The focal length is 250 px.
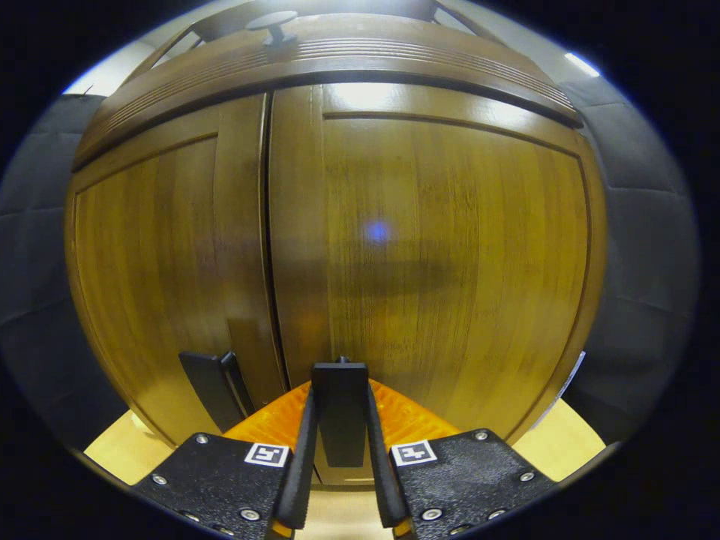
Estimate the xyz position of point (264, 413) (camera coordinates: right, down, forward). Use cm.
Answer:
(-4.5, 7.9, 9.0)

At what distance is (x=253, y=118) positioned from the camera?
108 millimetres

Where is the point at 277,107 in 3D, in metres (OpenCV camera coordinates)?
(-0.047, -0.114, 0.108)

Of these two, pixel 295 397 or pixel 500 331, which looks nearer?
pixel 295 397

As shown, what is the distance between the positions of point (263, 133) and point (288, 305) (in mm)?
118

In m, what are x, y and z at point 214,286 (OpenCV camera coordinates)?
(-0.091, 0.012, 0.130)

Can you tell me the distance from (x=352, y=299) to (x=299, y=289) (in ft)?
0.101

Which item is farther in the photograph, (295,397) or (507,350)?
(507,350)

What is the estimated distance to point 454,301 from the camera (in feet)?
0.442

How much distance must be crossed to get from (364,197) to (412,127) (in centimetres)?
5.9

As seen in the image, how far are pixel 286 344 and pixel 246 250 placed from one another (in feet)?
0.228

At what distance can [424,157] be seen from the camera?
118mm

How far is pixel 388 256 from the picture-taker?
0.129 metres

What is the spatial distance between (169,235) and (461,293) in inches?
7.63

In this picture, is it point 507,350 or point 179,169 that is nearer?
point 179,169

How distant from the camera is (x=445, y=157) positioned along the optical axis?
0.385ft

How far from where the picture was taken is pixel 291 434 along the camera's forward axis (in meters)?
0.074

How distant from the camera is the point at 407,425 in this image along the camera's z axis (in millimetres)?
81

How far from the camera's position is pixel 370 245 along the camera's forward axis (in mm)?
127

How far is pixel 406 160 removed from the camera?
0.118 m

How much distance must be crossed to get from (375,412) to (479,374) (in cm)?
9.8
